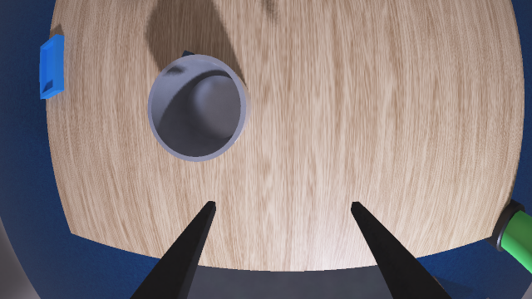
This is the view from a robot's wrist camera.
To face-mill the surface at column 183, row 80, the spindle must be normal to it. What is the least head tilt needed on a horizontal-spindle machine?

5°.

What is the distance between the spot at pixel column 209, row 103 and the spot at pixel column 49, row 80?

11 inches.

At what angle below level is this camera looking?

78°.

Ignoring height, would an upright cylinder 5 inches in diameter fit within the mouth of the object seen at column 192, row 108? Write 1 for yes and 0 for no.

0

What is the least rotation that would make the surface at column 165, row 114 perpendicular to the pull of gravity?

87°.

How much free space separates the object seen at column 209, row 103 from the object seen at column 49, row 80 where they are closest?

8 inches.

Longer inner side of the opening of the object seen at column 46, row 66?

3 inches.

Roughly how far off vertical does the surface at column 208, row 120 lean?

90°.

